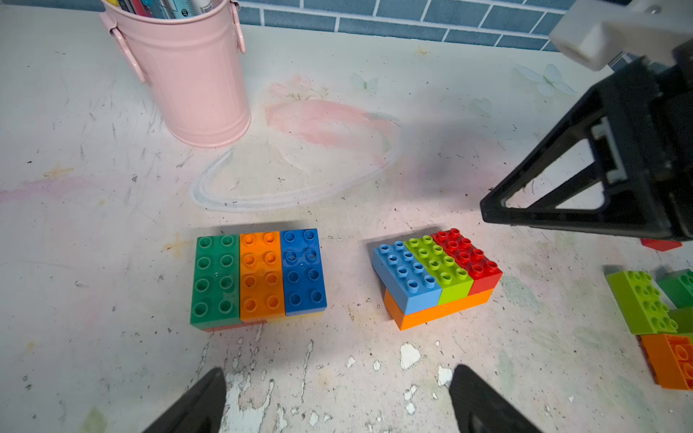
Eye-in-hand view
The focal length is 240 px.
> If I want the jaws centered on the pink pen cup @ 188,74 vertically in the wrist view, how far up or down do I go?
(a) 4 inches up
(b) 4 inches down
a
> How far left/right must the TCP travel to sit in line with the pink pen cup @ 188,74?
(a) 5 inches to the left
(b) 5 inches to the right
a
> In the approach direction, what's the distance between the fingertips and the pink pen cup @ 188,74?
(a) 12 inches
(b) 4 inches
(c) 7 inches
(d) 2 inches
c
